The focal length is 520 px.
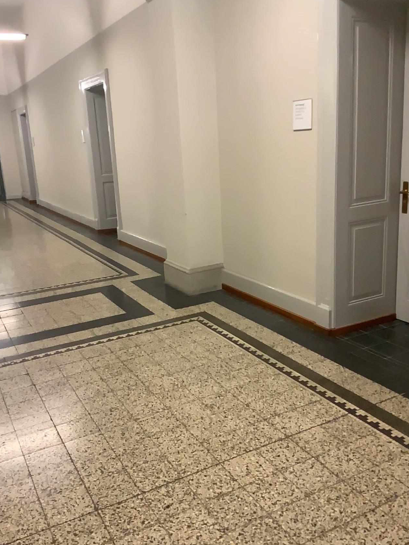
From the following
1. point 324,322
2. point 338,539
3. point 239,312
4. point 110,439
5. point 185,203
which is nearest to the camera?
point 338,539

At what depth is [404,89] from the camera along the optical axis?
3687mm

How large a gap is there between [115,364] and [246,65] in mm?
2689

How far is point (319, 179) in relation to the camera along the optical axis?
3.71 m

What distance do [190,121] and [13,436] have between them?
3201 millimetres

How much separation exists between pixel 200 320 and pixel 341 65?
7.32 feet

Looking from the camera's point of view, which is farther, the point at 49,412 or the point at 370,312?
the point at 370,312

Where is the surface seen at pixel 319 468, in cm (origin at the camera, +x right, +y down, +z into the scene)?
(53, 90, 237)

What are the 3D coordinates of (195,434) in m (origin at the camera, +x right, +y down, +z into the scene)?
(-0.05, 0.85, 2.71)

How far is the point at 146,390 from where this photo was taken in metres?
3.21

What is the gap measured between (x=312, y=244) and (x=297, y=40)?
149cm

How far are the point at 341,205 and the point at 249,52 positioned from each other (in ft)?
5.19

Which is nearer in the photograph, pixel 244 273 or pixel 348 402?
pixel 348 402

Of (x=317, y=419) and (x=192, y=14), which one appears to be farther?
(x=192, y=14)

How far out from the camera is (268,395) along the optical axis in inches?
121

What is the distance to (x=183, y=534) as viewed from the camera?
2.02m

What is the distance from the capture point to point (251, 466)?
2415 mm

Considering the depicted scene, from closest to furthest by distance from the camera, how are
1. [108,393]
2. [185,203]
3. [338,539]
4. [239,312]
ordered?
[338,539], [108,393], [239,312], [185,203]

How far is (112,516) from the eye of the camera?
84.0 inches

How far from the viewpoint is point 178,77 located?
4674mm

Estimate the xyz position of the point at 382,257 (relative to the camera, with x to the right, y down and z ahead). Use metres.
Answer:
(1.38, -0.12, 4.00)

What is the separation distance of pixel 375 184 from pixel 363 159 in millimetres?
210

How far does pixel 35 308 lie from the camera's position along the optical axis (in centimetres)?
488
